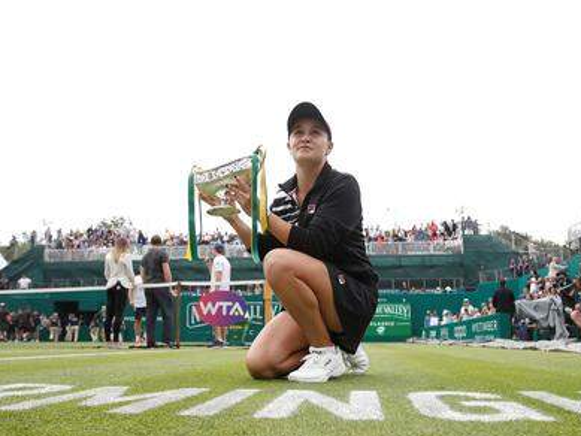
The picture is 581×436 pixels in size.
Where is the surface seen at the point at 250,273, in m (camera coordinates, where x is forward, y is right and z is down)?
(31.35, -2.19, 3.06)

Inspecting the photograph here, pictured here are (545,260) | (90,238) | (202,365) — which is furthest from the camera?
(90,238)

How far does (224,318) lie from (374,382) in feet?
25.7

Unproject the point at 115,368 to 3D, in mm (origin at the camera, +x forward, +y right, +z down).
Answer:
(4723, -1434, 1235)

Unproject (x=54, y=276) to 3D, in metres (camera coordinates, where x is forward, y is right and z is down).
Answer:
(33.17, -13.54, 3.40)

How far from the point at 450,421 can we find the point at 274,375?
1890 mm

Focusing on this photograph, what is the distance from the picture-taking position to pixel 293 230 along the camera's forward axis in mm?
3359

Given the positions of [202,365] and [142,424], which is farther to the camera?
[202,365]

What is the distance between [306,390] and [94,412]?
1.12 metres

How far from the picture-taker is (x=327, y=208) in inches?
137

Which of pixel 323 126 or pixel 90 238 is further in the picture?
pixel 90 238

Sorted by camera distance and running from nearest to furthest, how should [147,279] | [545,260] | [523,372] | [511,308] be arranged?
[523,372]
[147,279]
[511,308]
[545,260]

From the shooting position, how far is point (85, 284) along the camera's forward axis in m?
32.3

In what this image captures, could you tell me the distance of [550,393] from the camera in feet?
9.00

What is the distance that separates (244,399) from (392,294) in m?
22.3

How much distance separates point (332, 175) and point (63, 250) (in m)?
32.5

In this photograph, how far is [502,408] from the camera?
2180 millimetres

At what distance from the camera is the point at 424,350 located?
11.0 m

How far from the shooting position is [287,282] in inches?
130

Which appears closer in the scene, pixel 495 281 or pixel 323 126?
pixel 323 126

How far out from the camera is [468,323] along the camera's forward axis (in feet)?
58.0

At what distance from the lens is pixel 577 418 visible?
74.9 inches

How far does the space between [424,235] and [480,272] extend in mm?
5605
